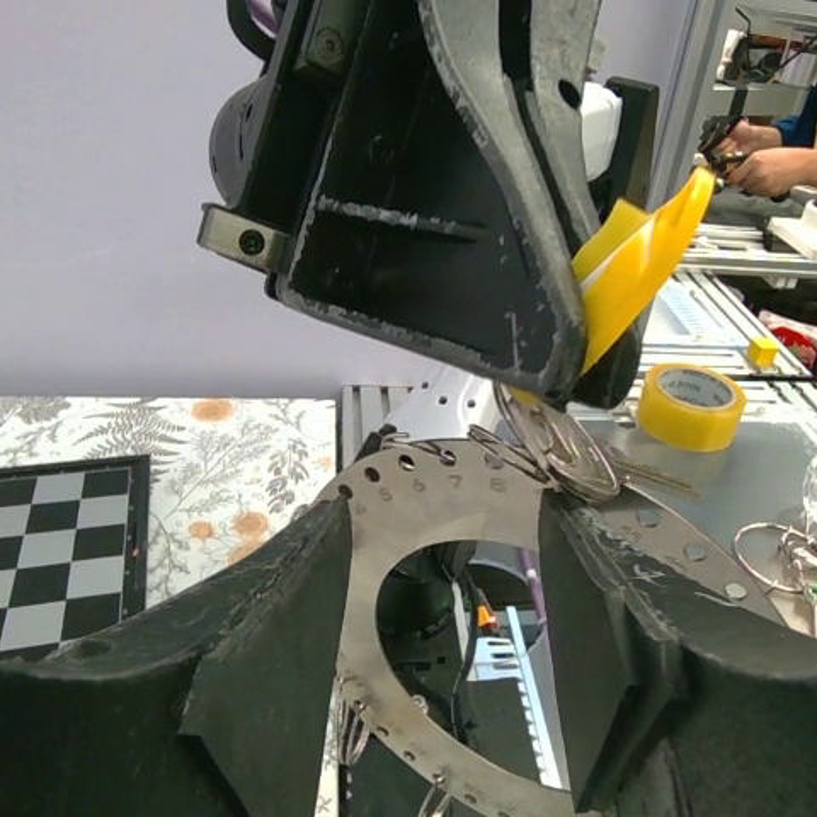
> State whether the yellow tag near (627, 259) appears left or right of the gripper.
I'd say right.
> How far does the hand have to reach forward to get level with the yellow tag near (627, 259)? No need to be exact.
The yellow tag near (627, 259): 0.01 meters.
